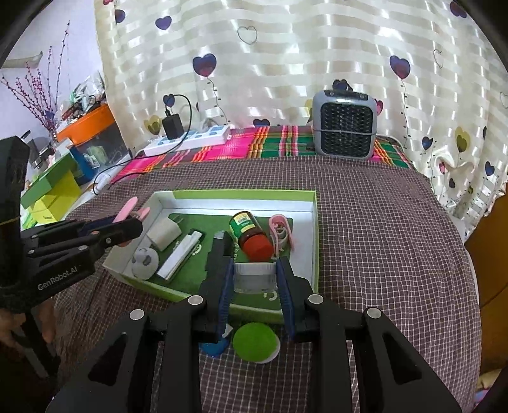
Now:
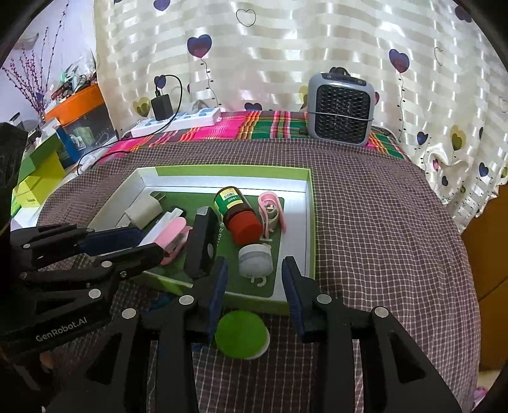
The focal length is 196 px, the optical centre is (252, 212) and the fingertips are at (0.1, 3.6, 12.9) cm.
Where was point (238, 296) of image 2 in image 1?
[253, 310]
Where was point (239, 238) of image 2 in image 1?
[253, 259]
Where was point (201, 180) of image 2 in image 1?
[216, 203]
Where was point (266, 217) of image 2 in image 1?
[276, 238]
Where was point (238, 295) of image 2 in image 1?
[253, 309]
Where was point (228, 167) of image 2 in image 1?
[240, 191]
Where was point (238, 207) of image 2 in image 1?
[251, 231]
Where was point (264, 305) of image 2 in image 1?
[275, 317]
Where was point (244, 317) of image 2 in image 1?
[258, 328]
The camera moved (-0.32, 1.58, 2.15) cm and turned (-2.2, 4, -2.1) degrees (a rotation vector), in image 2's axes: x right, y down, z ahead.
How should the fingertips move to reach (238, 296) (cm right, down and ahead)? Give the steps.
In image 1: (253, 310)
Lens distortion: small
Without the rotation = (253, 310) rotated by (2.2, -4, 2.1) degrees = (236, 301)
Shift in y = 301 - 296 = 5 px, too small to triangulate
Estimated depth ≈ 11.7 cm
Right of the camera ≈ -0.9 cm
Down from the camera ≈ 5.3 cm
Offset = (right, down, depth) - fingertips = (-0.9, 5.3, 11.7) - (0.1, 3.6, 12.9) = (-1.0, 1.7, -1.2) cm
Would closing now pinch that exact spot? maybe
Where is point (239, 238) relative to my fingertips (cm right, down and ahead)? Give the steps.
In image 1: (253, 259)
Lens distortion: small
Without the rotation = (253, 259) rotated by (2.2, -4, 2.1) degrees = (238, 251)
Shift in y = 251 - 238 = 13 px
Pixels from centre = 251 - 212 = 39 px
Depth = (focal length × move down - pixels from centre × move ahead) / shift = (196 × 1.58 - 39 × 2.15) / 13 = (309.68 - 83.85) / 13 = 225.83 / 13 = 17.4 cm
Right of the camera = (x - centre x) × depth / focal length = (239 - 252) × 17.4 / 196 = -1.2 cm
Down from the camera = (y - centre y) × depth / focal length = (238 - 212) × 17.4 / 196 = 2.3 cm
Offset = (right, down, depth) - fingertips = (-1.2, 2.3, 17.4) - (0.1, 3.6, 12.9) = (-1.3, -1.3, 4.5) cm
Would closing now pinch that exact spot? no
